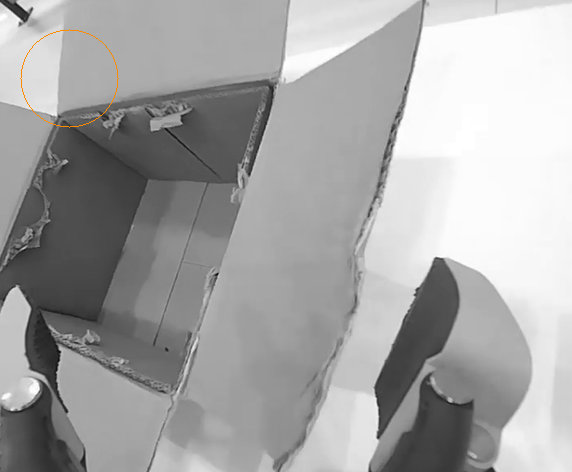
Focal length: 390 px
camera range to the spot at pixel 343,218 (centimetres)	20
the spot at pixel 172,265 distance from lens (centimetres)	49
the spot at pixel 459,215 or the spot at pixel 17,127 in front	spot at pixel 459,215
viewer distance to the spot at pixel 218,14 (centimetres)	32
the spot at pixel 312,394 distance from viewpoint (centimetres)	19
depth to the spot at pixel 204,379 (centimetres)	24
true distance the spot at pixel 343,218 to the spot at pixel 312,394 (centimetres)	9
